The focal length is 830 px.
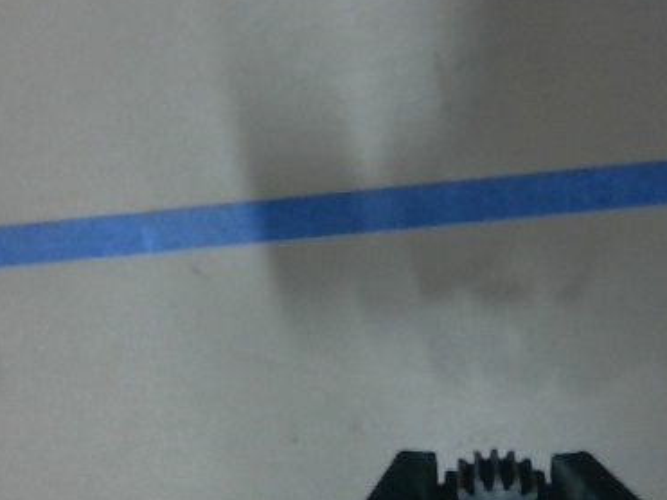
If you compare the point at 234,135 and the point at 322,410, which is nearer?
the point at 234,135

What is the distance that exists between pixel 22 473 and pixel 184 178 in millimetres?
90

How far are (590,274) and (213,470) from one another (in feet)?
0.34

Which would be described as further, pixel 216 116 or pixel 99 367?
pixel 99 367

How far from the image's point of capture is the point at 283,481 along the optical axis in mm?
209

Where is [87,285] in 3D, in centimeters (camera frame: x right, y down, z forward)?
(-5.5, 0.8, 19.7)

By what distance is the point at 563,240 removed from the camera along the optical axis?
17.5 centimetres

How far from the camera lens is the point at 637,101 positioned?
16.2 centimetres

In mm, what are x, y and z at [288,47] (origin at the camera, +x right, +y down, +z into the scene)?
(-9, -41, 170)

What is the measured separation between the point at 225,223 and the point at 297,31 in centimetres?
4.5

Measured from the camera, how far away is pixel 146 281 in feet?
0.64

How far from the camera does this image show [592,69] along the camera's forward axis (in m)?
0.16

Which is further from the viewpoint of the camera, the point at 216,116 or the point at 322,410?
the point at 322,410

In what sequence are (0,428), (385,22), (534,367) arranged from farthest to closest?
(0,428) → (534,367) → (385,22)

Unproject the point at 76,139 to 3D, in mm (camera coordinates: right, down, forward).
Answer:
(-55, -24, 185)

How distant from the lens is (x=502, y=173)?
0.17 metres

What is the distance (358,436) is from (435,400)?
0.02 m

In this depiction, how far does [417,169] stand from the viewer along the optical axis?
0.574 feet

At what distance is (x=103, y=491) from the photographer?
0.22 metres

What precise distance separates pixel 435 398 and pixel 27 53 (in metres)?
0.12

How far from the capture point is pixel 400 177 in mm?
176

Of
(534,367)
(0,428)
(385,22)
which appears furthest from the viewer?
(0,428)

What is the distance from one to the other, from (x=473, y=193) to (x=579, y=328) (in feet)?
0.13
